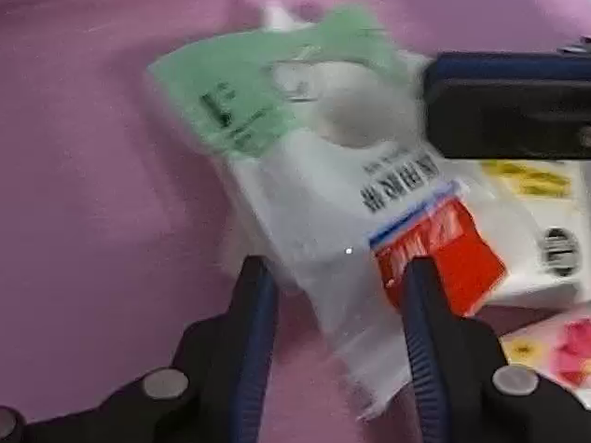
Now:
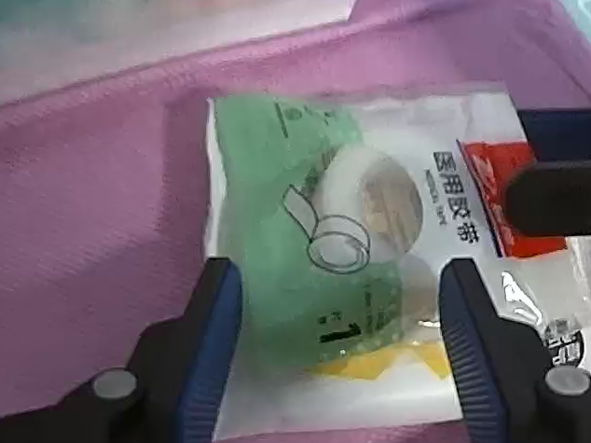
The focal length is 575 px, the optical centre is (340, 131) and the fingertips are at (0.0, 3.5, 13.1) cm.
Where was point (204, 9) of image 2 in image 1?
out of view
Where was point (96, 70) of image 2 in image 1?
out of view
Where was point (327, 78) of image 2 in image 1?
[371, 1]
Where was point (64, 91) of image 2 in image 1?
out of view
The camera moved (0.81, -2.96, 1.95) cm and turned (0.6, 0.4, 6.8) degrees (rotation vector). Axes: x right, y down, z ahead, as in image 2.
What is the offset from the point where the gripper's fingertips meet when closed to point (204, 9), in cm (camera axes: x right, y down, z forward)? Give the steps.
Match in image 1: out of view, so can't triangulate
Depth by eye ≈ 14.2 cm
Right of the camera ≈ -3.5 cm
Down from the camera ≈ -3.1 cm
Offset = (right, down, depth) - fingertips = (-3.5, -3.1, 14.2) - (0.0, 3.5, 13.1) = (-3.5, -6.6, 1.1) cm
Between the fingers? no
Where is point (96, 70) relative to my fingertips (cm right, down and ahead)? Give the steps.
Match in image 1: out of view, so can't triangulate
Depth by eye ≈ 13.8 cm
Right of the camera ≈ -6.3 cm
Down from the camera ≈ -1.6 cm
Offset = (right, down, depth) - fingertips = (-6.3, -1.6, 13.8) - (0.0, 3.5, 13.1) = (-6.3, -5.1, 0.7) cm
Between the fingers? no
